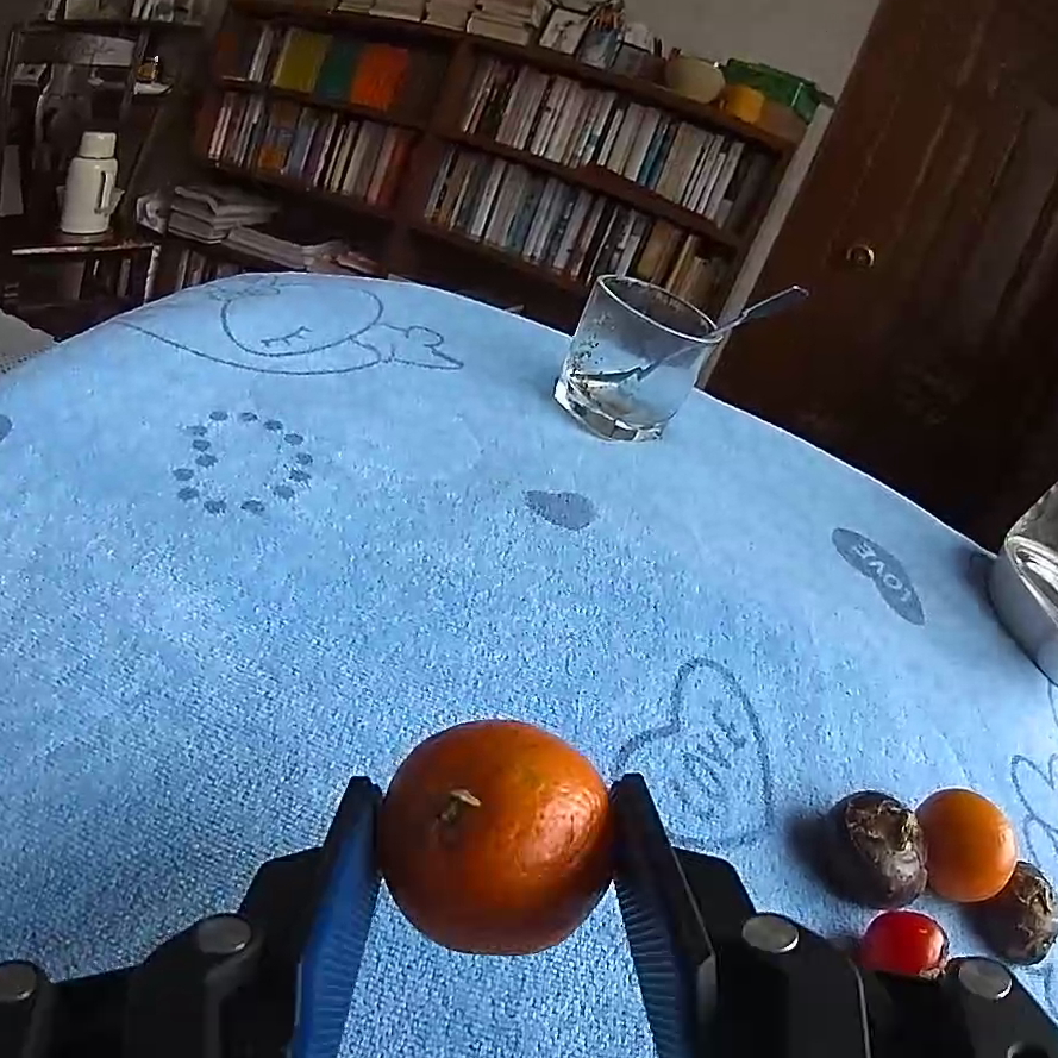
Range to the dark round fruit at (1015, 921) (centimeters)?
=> 18.9
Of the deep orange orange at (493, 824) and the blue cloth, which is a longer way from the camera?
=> blue cloth
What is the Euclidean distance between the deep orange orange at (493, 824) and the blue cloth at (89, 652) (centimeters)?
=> 12.3
